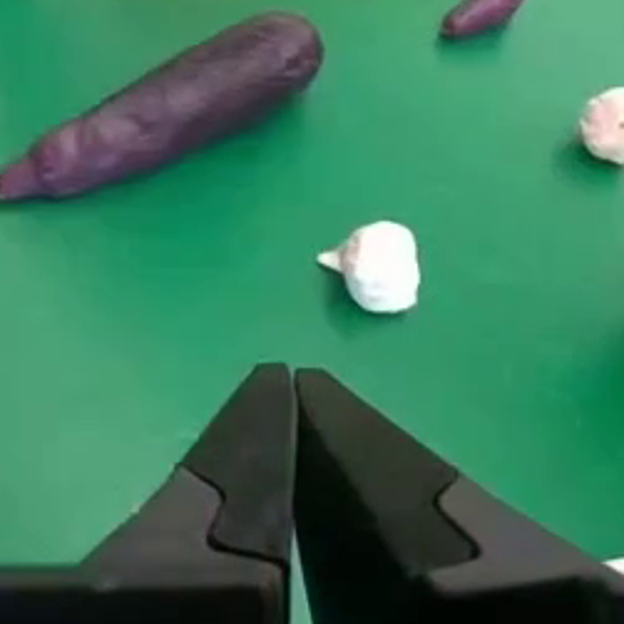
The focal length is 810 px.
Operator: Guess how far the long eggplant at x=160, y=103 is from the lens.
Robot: about 335mm
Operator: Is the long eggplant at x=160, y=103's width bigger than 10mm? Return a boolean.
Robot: true
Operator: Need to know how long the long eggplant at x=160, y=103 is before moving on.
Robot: about 158mm
